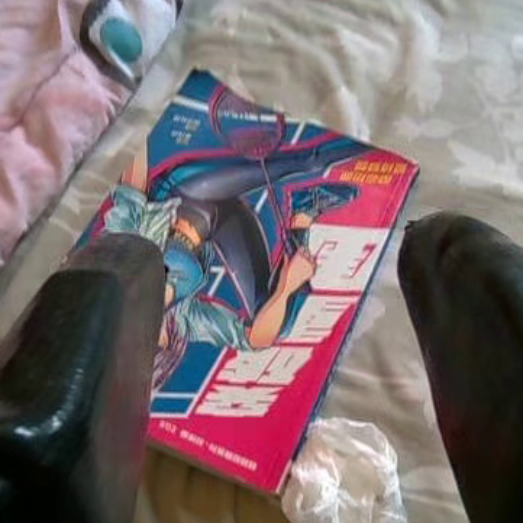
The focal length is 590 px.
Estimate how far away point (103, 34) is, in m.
0.359
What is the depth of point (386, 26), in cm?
40.3
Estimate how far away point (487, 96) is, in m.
0.376
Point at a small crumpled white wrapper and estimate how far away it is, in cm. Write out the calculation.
Location: (344, 484)
Edges: (290, 472), (401, 498)
Apparent span = √((401 − 290)² + (498 − 472)²) = 114 px
Physical span ≈ 4.7 cm
Distance = focal length × physical span / apparent span = 590 × 4.7 / 114 = 24.3 cm
